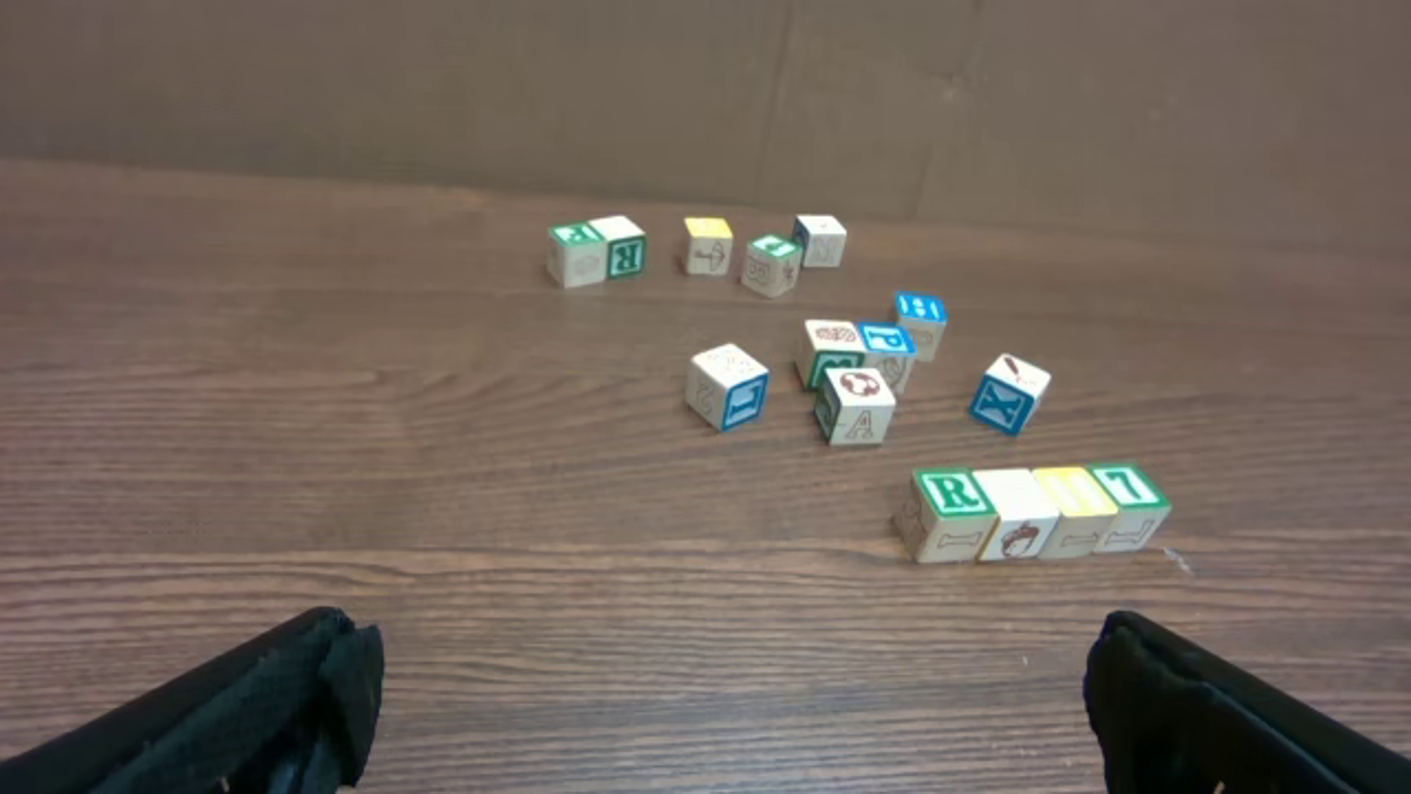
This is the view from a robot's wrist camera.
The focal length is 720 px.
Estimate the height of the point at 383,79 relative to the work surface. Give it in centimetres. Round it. It's 7 centimetres up.
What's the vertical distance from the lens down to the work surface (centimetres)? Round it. It's 24 centimetres up.
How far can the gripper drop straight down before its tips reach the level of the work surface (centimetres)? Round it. I'd estimate 16 centimetres.
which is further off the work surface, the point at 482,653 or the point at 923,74 The point at 923,74 is higher.
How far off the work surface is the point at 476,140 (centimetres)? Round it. Its height is 3 centimetres.
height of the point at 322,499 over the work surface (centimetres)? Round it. Its height is 0 centimetres.
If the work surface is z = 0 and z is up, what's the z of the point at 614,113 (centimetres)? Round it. It's 6 centimetres up.
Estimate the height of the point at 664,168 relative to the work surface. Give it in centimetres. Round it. It's 2 centimetres up.
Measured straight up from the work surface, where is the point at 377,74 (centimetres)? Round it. Its height is 7 centimetres.
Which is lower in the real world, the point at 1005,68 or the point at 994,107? The point at 994,107 is lower.
